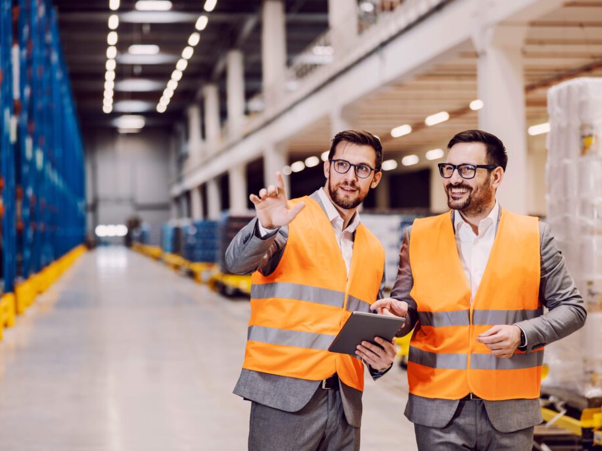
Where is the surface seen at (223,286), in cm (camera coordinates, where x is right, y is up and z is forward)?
(-187, -147, 1728)

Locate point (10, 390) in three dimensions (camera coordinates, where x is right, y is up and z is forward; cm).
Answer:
(-294, -167, 727)

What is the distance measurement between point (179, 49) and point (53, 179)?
9.29 m

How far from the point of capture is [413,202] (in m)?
35.0

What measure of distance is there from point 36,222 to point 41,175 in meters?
2.01

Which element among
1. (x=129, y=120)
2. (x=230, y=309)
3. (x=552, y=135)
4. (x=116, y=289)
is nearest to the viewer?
(x=552, y=135)

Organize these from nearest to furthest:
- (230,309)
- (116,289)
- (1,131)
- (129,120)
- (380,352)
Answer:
(380,352), (1,131), (230,309), (116,289), (129,120)

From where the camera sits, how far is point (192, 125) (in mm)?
44742

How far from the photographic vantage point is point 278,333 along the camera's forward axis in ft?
8.70

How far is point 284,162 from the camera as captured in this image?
948 inches

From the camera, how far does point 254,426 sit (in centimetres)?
270

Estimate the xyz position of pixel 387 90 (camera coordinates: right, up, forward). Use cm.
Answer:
(173, 270, 1446)

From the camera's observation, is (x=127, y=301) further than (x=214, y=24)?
No

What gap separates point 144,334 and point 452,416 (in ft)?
29.5

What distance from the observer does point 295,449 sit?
2.60 metres

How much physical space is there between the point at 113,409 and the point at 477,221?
478 centimetres

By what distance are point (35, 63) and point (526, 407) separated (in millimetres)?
17614

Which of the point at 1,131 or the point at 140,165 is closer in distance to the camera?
the point at 1,131

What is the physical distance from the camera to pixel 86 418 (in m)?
6.21

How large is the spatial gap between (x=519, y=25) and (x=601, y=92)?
4.68 metres

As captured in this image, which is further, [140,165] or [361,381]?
[140,165]

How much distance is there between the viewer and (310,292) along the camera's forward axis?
266cm

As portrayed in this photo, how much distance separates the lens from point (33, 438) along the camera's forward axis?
5658 mm
